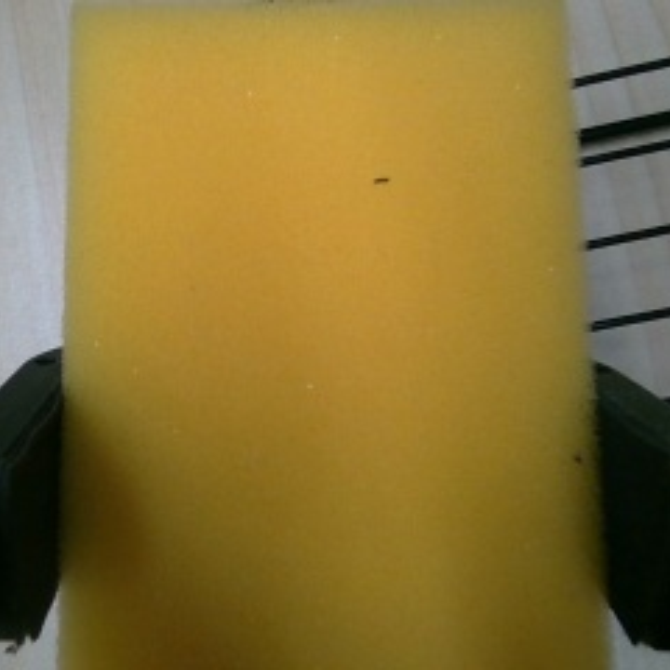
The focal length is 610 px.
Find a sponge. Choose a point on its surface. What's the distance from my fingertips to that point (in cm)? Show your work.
Where the fingertips would meet: at (297, 381), depth: about 11.2 cm
Sponge: at (328, 347), depth: about 7.8 cm
Forward = object depth - fingertip depth = 7.8 - 11.2 = -3.4 cm
Right of the fingertips: about 0.1 cm
Down from the fingertips: about -0.7 cm
Straight-line distance = sqrt(forward^2 + right^2 + down^2) = sqrt((-3.4)^2 + 0.1^2 + (-0.7)^2) = 3.5 cm
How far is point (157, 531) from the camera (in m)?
0.08
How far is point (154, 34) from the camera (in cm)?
7.8
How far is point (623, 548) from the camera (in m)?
0.07
